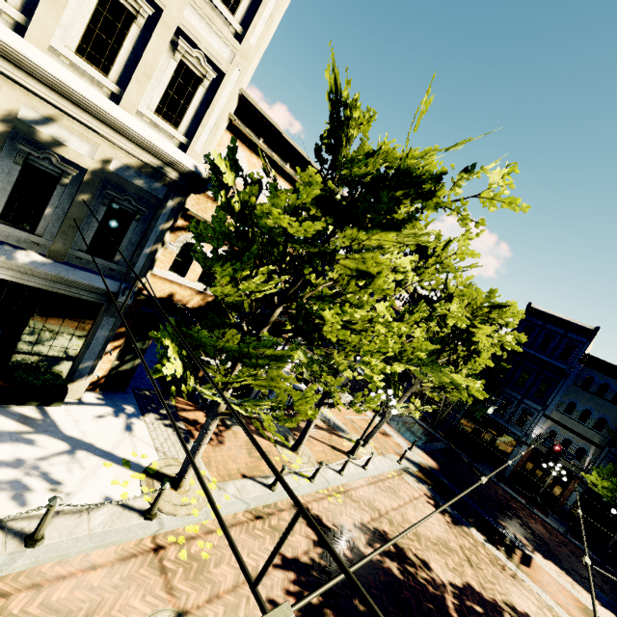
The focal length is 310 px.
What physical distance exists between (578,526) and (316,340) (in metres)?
29.5

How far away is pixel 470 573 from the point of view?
37.1ft

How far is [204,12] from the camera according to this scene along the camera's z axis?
7.00 meters

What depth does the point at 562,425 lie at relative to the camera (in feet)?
82.8

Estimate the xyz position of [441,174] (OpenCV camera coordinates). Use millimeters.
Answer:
(2311, -2345, 5379)

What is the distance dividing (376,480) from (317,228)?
13472mm

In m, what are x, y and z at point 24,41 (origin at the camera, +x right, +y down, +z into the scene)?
(-5.09, -4.78, 5.53)

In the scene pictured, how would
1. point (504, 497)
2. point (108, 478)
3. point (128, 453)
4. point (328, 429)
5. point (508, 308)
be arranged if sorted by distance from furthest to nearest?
point (504, 497)
point (328, 429)
point (508, 308)
point (128, 453)
point (108, 478)

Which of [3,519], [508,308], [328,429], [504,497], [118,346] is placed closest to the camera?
[3,519]

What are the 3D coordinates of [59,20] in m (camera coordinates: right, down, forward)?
(-4.64, -5.36, 5.75)

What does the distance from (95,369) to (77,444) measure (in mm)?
2290

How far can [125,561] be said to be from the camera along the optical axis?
233 inches

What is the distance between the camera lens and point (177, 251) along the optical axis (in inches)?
366

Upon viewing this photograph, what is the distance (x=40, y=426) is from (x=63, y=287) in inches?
134

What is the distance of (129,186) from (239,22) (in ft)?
16.1

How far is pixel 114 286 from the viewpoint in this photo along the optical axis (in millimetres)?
8055

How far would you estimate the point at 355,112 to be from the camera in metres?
5.58

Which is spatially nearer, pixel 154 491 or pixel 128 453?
pixel 154 491

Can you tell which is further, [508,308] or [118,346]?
[508,308]

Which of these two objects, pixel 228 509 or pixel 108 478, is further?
pixel 228 509

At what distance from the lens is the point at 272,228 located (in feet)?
17.0

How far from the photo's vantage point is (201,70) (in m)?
7.53

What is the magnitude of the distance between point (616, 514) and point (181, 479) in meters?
30.8
